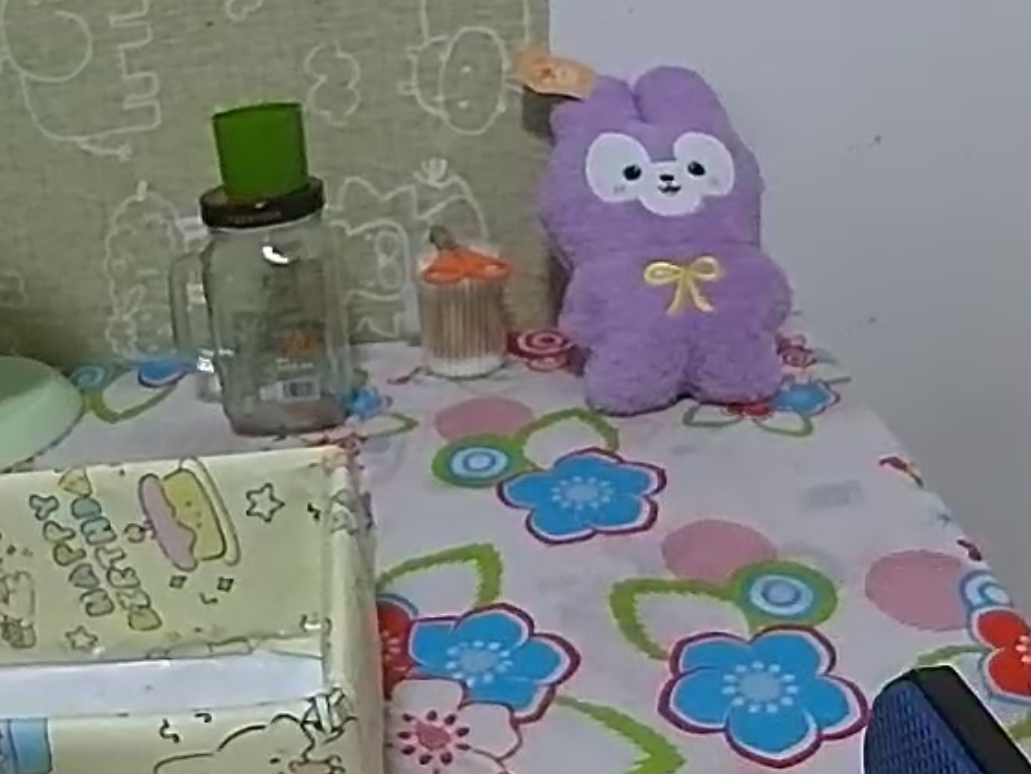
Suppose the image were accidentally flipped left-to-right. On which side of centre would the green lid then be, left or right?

right

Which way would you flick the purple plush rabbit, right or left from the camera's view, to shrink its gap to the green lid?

left

